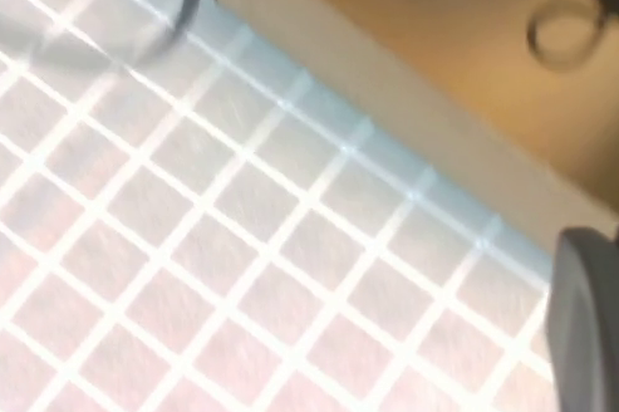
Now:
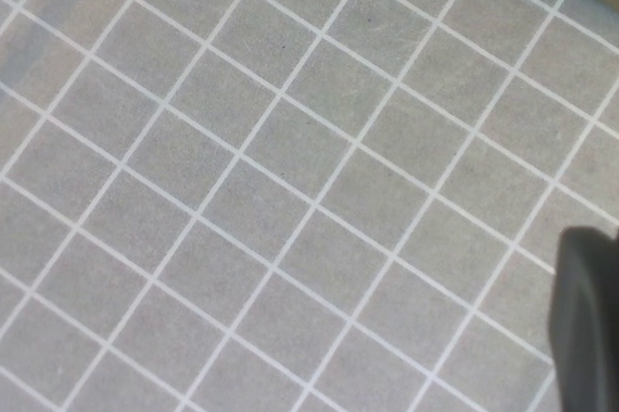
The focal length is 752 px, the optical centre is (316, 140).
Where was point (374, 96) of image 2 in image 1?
[355, 262]
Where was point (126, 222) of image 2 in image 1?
[116, 373]
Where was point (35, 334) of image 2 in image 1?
out of view
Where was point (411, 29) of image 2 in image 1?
[391, 201]
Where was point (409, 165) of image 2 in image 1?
[385, 330]
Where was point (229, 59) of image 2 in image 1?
[224, 220]
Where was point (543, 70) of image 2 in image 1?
[509, 247]
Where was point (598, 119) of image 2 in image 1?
hidden
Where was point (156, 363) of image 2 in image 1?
out of view
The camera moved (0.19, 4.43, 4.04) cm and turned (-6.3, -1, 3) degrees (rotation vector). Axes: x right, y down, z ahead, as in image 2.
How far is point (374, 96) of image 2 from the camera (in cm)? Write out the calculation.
Same point in image 1: (355, 262)
Lens distortion: small
Corrected for the turn = (355, 262) rotated by (6.3, 1, -3) degrees = (372, 176)
Parallax in y = 176 - 96 = 80 px
Pixels from centre = 176 - 140 = 36 px
Depth = (focal length * move down - pixels from centre * move ahead) / parallax = (752 * 4.43 - 36 * 4.04) / 80 = (3331.36 - 145.44) / 80 = 3185.92 / 80 = 39.8 cm
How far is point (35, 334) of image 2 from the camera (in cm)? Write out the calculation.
Same point in image 1: out of view, so can't triangulate
Depth by eye ~ 38.6 cm
